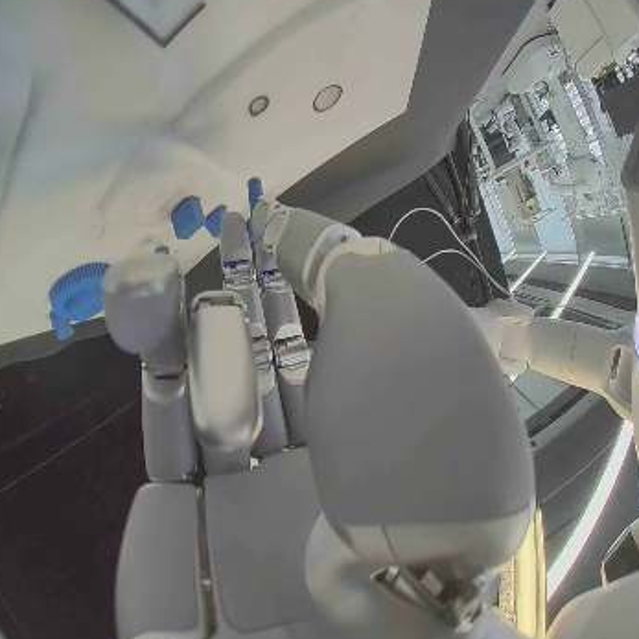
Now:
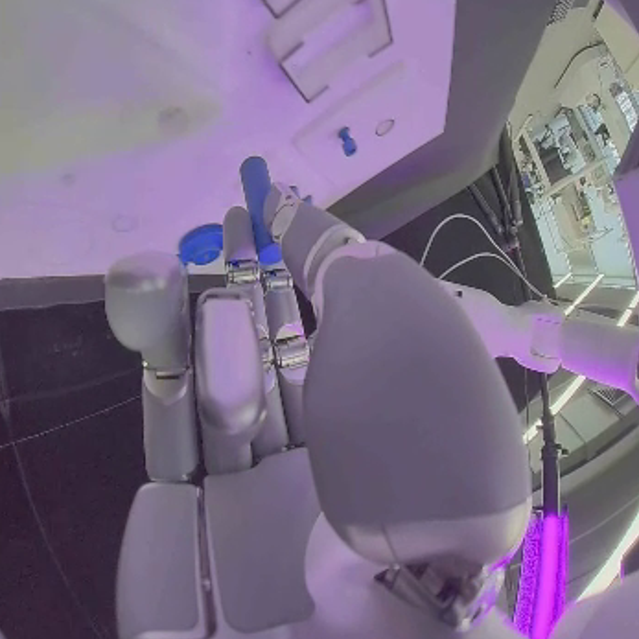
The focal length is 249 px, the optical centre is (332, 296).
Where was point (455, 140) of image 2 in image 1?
[415, 125]
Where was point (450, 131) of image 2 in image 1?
[411, 113]
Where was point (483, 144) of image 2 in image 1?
[446, 129]
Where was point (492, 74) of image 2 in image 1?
[475, 39]
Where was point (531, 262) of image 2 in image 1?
[486, 250]
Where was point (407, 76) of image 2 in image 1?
[367, 17]
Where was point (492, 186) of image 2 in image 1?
[446, 175]
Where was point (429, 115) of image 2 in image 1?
[392, 86]
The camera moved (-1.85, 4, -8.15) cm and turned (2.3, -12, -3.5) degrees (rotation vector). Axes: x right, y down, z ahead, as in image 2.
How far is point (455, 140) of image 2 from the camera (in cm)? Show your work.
Match in image 1: (415, 125)
Lens distortion: too large to triangulate
Depth by eye ≈ 34.3 cm
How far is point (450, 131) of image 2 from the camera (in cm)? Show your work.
Match in image 1: (411, 113)
Lens distortion: too large to triangulate
Depth by eye ≈ 30.7 cm
